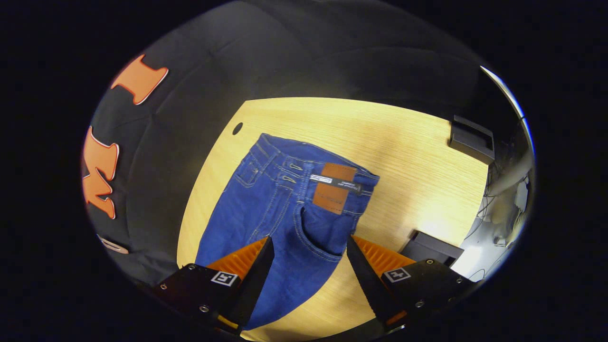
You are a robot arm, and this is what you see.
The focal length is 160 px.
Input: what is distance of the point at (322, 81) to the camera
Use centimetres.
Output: The scene depth at the point at (322, 81) is 61.2 cm.
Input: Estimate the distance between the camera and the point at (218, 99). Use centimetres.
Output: From the viewpoint of this photo, the point at (218, 99) is 48.0 cm away.
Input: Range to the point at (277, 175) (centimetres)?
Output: The depth of the point at (277, 175) is 25.2 cm.
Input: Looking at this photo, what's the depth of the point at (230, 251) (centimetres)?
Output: The scene depth at the point at (230, 251) is 26.5 cm.
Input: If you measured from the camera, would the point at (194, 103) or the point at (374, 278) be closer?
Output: Between the point at (194, 103) and the point at (374, 278), the one closer to the camera is the point at (374, 278).
